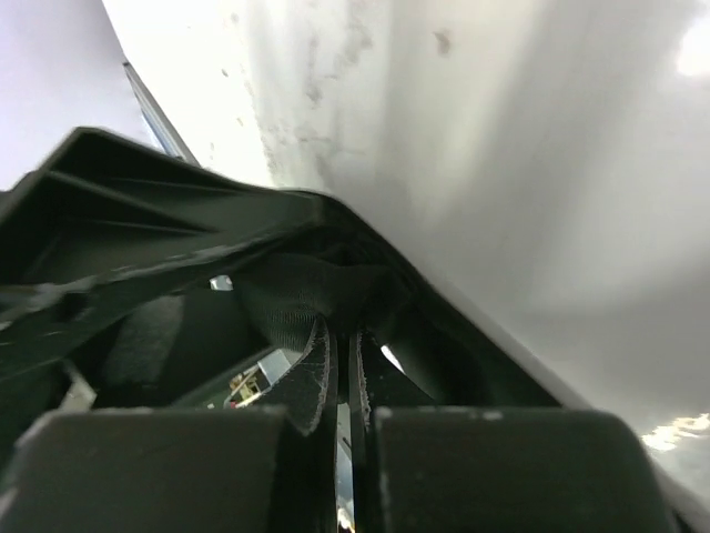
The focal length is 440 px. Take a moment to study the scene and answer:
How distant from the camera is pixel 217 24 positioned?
19.0cm

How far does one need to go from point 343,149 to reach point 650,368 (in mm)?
103

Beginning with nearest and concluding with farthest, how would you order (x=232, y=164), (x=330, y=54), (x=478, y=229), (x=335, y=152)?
(x=478, y=229)
(x=330, y=54)
(x=335, y=152)
(x=232, y=164)

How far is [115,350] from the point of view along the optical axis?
0.567ft

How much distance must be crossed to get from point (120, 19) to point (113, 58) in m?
0.178

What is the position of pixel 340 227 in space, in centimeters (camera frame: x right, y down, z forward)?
(-0.4, -1.4, 15.0)

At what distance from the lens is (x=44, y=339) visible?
0.103 m

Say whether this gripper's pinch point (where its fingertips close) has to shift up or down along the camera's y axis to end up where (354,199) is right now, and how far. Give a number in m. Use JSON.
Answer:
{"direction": "up", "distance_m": 0.044}

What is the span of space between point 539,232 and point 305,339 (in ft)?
0.294

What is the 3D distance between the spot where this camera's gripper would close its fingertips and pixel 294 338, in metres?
0.020

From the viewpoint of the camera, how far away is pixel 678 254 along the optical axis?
0.063m

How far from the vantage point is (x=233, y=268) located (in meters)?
0.136

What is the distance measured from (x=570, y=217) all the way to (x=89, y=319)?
114 mm

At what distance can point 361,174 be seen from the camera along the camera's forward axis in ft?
0.455

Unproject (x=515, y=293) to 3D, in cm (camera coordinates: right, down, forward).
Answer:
(3.7, 0.6, 9.9)

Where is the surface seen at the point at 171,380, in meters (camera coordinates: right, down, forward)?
(-0.070, 0.044, 0.167)

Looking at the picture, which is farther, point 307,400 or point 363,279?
point 363,279

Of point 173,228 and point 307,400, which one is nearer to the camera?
point 307,400

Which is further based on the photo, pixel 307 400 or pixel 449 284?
pixel 449 284

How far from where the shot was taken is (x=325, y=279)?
138mm

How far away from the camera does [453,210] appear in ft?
0.346

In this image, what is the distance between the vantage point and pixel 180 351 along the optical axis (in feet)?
0.575

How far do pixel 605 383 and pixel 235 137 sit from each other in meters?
0.229

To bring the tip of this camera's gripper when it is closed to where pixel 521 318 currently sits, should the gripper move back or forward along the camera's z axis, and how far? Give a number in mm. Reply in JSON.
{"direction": "back", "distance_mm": 48}

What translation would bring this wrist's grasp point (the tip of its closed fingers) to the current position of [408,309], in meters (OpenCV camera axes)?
(0.020, -0.008, -0.012)

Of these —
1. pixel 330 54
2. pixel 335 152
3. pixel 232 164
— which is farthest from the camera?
pixel 232 164

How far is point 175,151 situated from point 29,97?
0.737ft
